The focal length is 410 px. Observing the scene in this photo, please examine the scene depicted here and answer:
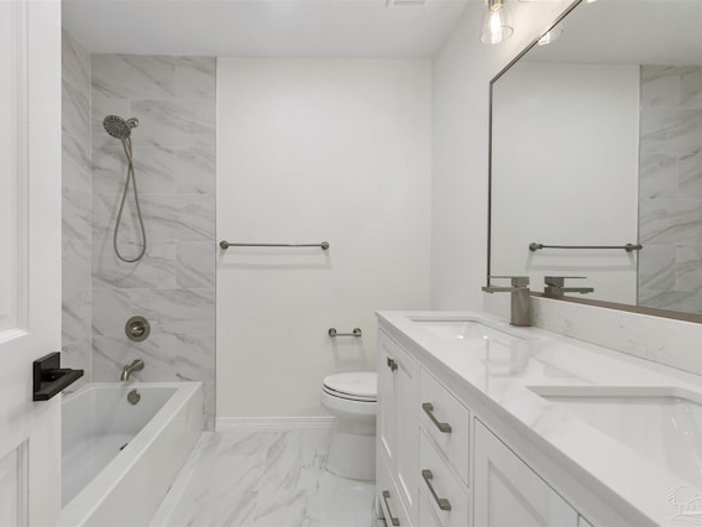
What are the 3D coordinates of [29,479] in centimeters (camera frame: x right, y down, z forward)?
(-53, 35, 65)

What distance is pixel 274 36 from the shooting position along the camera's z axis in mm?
2291

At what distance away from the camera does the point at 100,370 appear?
2493 millimetres

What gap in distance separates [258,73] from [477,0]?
4.35ft

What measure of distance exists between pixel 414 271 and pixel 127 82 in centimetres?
214

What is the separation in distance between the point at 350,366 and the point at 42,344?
205cm

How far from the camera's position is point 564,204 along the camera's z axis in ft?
4.37

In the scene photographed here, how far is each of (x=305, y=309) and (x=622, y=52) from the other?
1987 millimetres

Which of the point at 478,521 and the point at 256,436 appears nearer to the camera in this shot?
the point at 478,521

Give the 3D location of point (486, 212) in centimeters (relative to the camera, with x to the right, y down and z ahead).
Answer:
(61, -23, 185)

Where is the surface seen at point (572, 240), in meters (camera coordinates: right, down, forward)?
(0.70, -0.07, 1.30)

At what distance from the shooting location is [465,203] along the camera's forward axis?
6.82 feet

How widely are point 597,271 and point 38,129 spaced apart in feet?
4.51

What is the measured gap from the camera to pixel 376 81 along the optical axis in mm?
2579

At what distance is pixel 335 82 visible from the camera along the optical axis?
2.56m

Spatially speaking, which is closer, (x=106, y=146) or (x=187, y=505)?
(x=187, y=505)

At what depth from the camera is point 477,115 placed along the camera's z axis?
1.94 m

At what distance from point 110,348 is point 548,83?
8.82 ft

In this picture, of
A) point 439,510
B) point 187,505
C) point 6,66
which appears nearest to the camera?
point 6,66

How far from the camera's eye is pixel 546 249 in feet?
4.69

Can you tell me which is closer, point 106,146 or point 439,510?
point 439,510

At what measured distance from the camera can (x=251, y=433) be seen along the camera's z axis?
2.50 metres

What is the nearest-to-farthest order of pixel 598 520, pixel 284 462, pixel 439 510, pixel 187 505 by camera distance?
1. pixel 598 520
2. pixel 439 510
3. pixel 187 505
4. pixel 284 462
